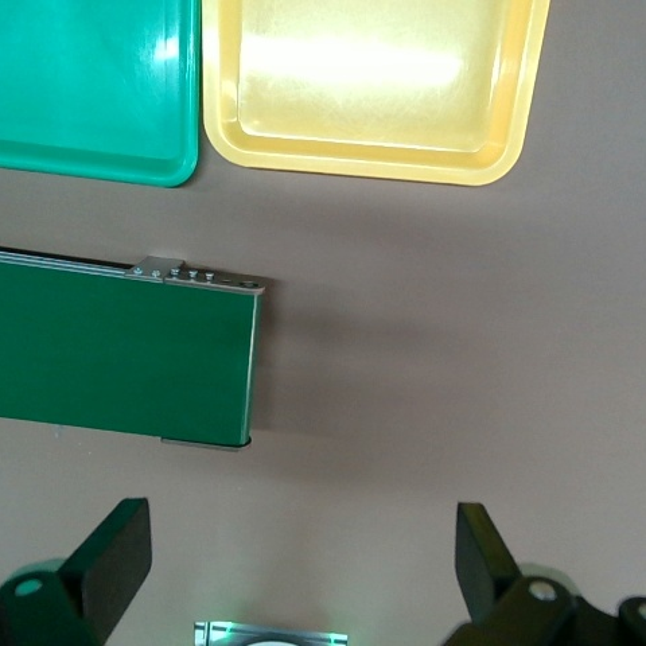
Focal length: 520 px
**How far in the gripper's pointing direction does the yellow tray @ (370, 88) lie beyond the fingertips?**
Looks like 305 millimeters.

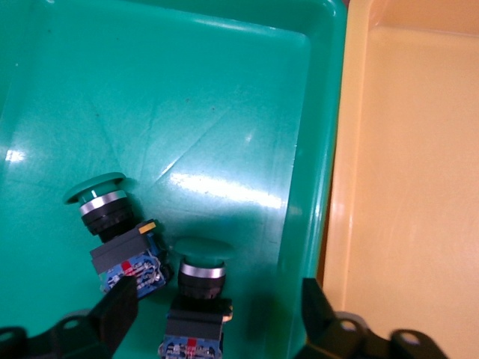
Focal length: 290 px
**How far in the gripper's pointing direction does the green tray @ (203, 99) lie beyond the fingertips?**
Looks like 62 millimeters.

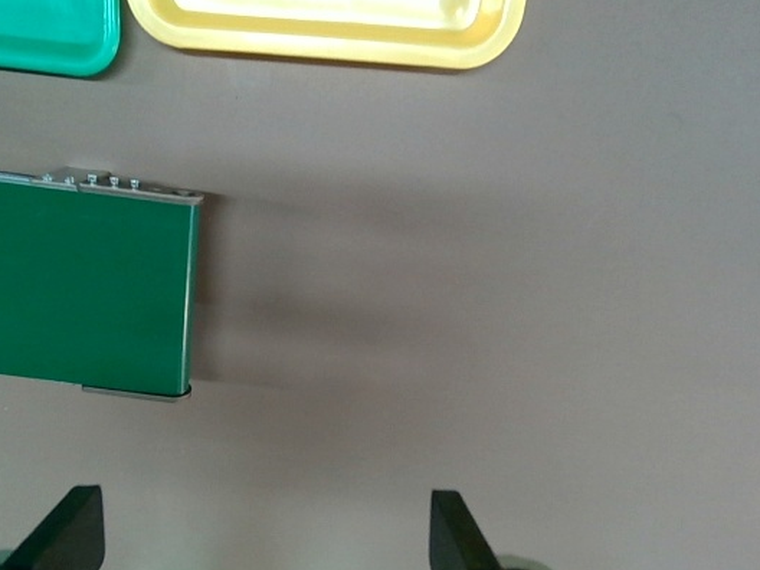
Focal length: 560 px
**How far in the gripper's pointing direction does the yellow tray @ (402, 9) lie beyond the fingertips?**
Looks like 256 millimeters.

